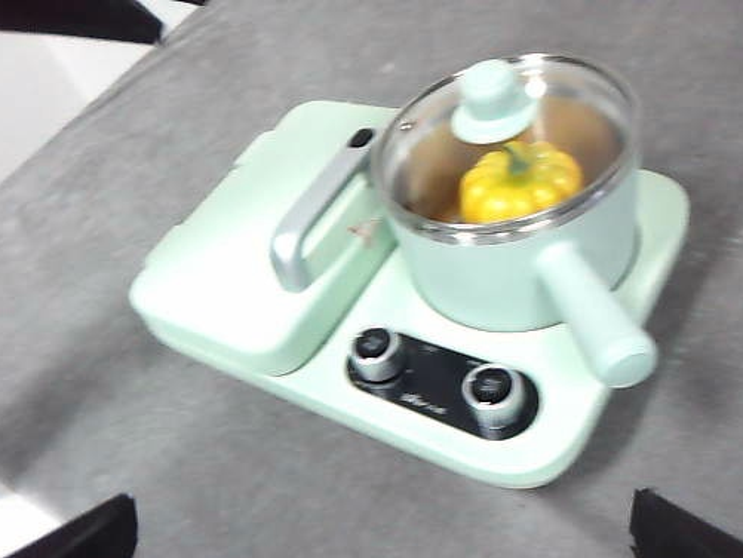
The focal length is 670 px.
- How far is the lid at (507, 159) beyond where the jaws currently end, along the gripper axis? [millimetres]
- About 351 millimetres
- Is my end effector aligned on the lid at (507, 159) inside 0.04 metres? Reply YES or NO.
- NO
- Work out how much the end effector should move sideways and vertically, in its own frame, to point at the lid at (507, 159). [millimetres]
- Right 82 millimetres / up 32 millimetres
